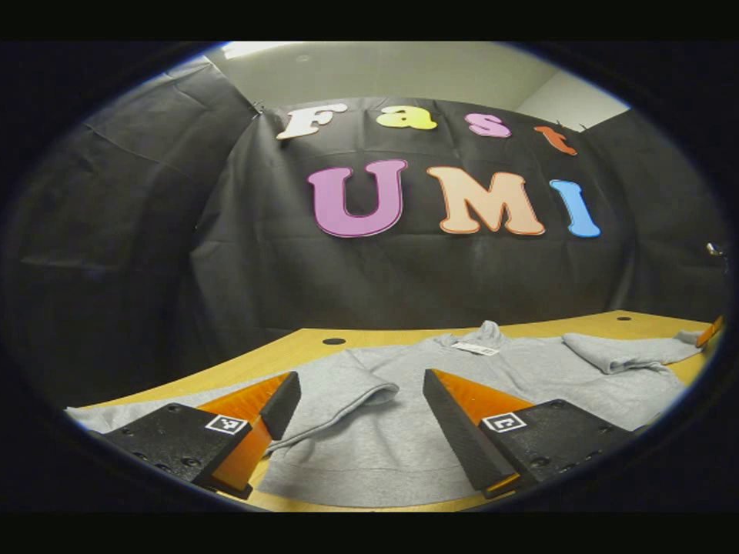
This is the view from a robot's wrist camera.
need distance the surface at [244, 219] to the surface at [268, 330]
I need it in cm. Best guess: 41.6 cm.
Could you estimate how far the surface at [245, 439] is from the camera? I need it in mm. Approximately 59 mm.
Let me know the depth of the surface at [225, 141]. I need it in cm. I'd say 69.2 cm.
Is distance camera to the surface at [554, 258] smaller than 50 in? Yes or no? yes
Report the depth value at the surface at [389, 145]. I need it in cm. Somewhere near 73.8 cm.
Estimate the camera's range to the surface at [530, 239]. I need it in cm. It's roughly 65.1 cm from the lens.
